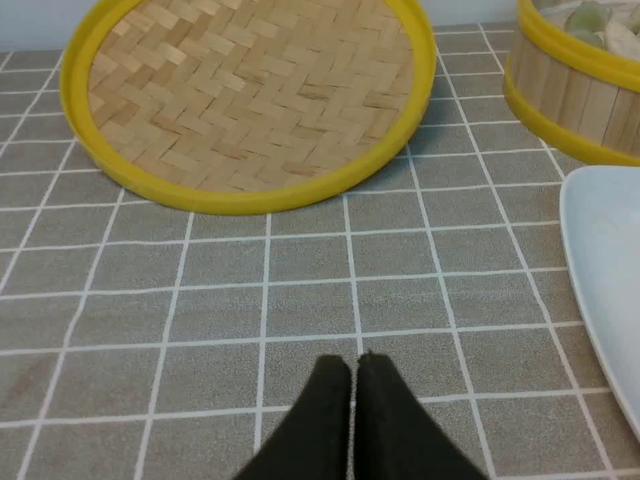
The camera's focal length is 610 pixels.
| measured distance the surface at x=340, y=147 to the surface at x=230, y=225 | 9.1 cm |
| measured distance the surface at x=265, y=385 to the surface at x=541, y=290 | 15.1 cm |
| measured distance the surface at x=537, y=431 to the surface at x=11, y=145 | 38.4 cm |
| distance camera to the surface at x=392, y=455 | 7.9 cm |
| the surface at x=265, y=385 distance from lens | 27.4 cm |
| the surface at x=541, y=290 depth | 31.5 cm |
